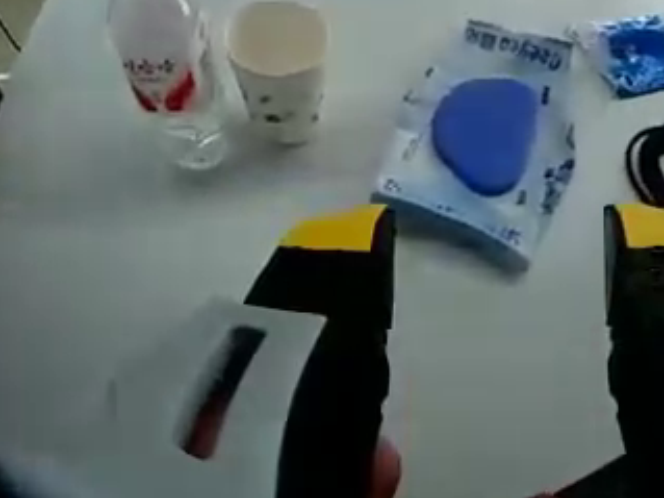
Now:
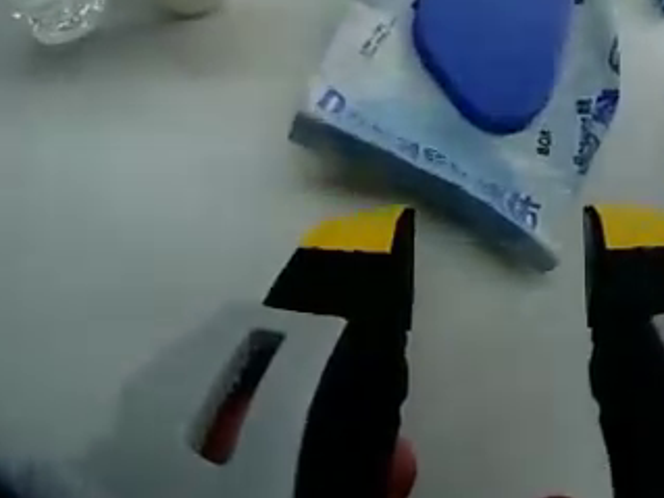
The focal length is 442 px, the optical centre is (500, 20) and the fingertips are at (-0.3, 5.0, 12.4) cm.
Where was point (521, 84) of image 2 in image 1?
[504, 163]
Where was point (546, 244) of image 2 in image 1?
[524, 254]
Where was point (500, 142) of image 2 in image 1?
[493, 200]
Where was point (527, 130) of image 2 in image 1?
[510, 191]
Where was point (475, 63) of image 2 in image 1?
[473, 154]
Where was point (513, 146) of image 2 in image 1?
[501, 202]
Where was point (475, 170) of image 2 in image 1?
[478, 216]
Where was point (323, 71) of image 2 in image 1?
[383, 171]
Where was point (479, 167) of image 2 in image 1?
[480, 214]
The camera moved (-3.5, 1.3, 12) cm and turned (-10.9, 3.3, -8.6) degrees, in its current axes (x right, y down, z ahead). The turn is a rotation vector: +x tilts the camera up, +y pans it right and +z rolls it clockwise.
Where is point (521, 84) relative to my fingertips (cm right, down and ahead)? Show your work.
Match in image 1: (504, 163)
Lens distortion: small
Corrected for the turn = (504, 163) rotated by (10.9, -3.3, 8.6) degrees = (464, 72)
Parallax in x = 464 - 521 = -57 px
Pixels from centre = 464 - 500 = -36 px
Depth = (focal length * move right - pixels from centre * move ahead) / parallax = (442 * (-3.5) - (-36) * 12) / (-57) = (-1547 - (-432)) / (-57) = -1115 / (-57) = 19.6 cm
Right of the camera = (x - centre x) * depth / focal length = (521 - 500) * 19.6 / 442 = 0.9 cm
Down from the camera = (y - centre y) * depth / focal length = (84 - 20) * 19.6 / 442 = 2.8 cm
From the fingertips = (right, down, depth) - fingertips = (0.9, 2.8, 19.6) - (-0.3, 5.0, 12.4) = (1.2, -2.2, 7.2) cm
Is that point where the fingertips would close? no
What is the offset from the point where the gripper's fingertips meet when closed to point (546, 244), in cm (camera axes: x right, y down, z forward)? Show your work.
Match in image 1: (524, 254)
Lens distortion: too large to triangulate
Depth by eye: about 14.0 cm
Right of the camera: about 1.6 cm
Down from the camera: about 7.8 cm
From the fingertips = (right, down, depth) - fingertips = (1.6, 7.8, 14.0) - (-0.3, 5.0, 12.4) = (1.9, 2.8, 1.6) cm
Is that point where the fingertips would close? no
